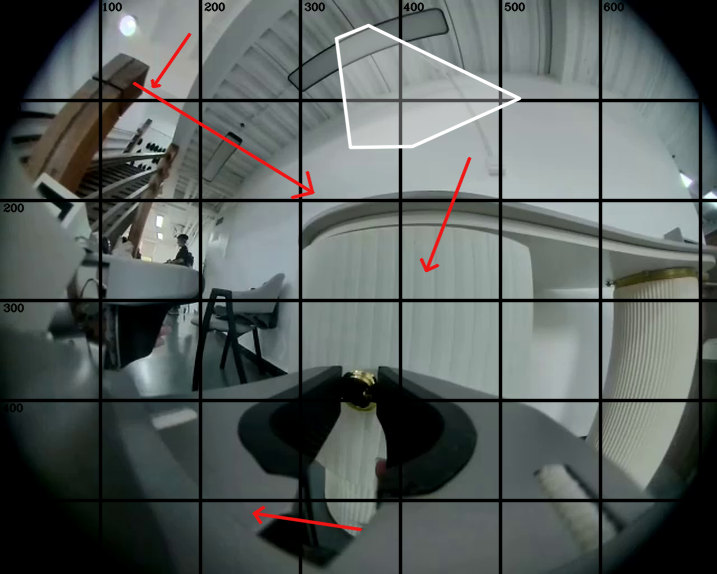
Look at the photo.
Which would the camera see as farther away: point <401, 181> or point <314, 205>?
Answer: Farther: point <314, 205>
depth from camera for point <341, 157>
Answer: Its depth is about 109.5 centimetres.
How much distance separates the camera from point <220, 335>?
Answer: Depth: 171.3 centimetres.
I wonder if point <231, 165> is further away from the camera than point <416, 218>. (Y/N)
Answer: Y
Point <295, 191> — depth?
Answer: Around 130.1 centimetres.
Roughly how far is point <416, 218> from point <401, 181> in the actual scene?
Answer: It's about 84.1 centimetres.
